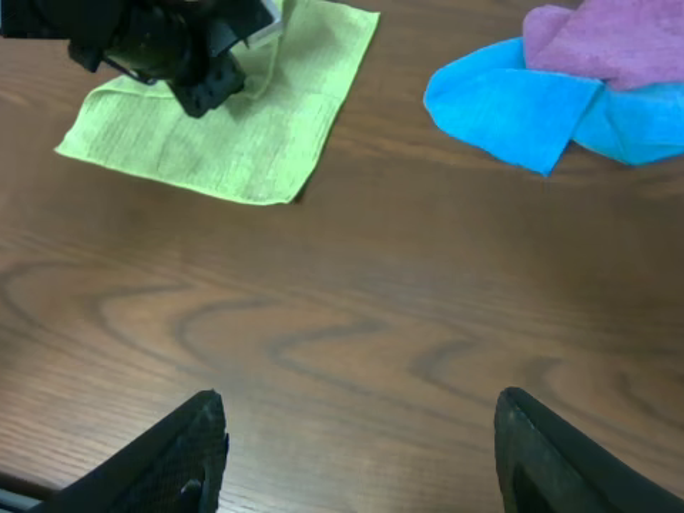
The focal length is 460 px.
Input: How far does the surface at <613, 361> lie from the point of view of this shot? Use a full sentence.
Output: The surface at <613, 361> sits 39.8 cm from the camera.
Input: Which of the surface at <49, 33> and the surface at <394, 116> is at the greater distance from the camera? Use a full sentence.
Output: Of the surface at <49, 33> and the surface at <394, 116>, the one sitting further away is the surface at <394, 116>.
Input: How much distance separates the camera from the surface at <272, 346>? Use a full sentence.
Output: From the lens, the surface at <272, 346> is about 43.3 cm away.
